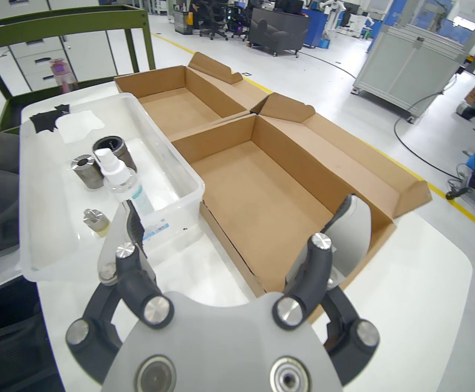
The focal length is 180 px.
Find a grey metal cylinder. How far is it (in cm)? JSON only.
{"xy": [84, 165], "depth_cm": 29.5}
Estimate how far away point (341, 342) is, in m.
0.07
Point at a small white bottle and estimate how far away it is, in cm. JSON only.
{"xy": [121, 180], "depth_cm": 21.5}
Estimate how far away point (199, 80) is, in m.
0.52
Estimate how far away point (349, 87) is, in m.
2.58
